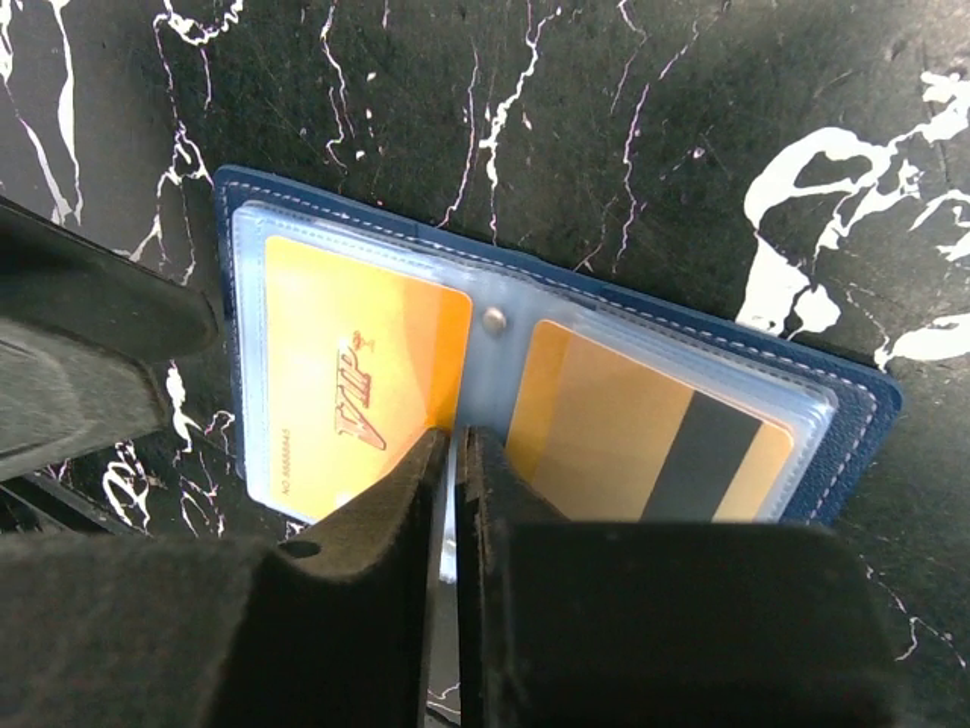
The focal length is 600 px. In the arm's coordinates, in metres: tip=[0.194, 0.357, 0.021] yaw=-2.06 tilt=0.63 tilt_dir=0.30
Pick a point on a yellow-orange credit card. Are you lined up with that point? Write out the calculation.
Yellow-orange credit card: pixel (366, 340)
Going straight down, the gripper lands at: (453, 436)
Gap right in the picture ≈ -0.023 m
Gap up in the picture ≈ 0.023 m
Picture right, in the arm's axes = (cos(yaw), sin(yaw)) = (cos(-2.06), sin(-2.06)) = (-0.470, -0.883)
Picture up, in the arm's axes = (-sin(yaw), cos(yaw)) = (0.883, -0.470)
Move = gap right × picture right + gap up × picture up = -0.023 × (-0.470, -0.883) + 0.023 × (0.883, -0.470) = (0.031, 0.009) m
Target = tip + move = (0.194, 0.357) + (0.031, 0.009) = (0.225, 0.366) m
Distance to move = √(0.031² + 0.009²) = 0.032 m
Lined up (within 0.02 m)? 0.032 ≥ 0.02, so no
